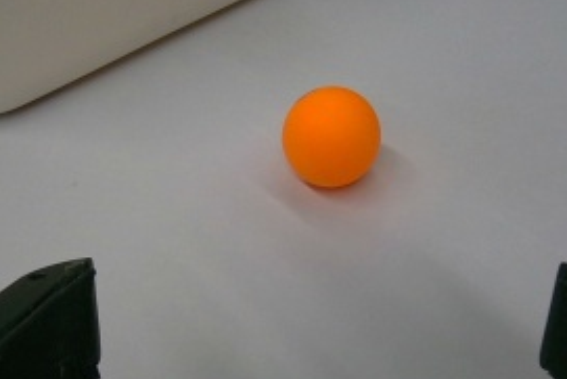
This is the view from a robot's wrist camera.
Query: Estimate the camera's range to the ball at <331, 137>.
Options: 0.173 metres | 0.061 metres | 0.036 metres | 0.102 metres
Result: 0.173 metres
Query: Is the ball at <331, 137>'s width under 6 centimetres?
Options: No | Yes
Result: Yes
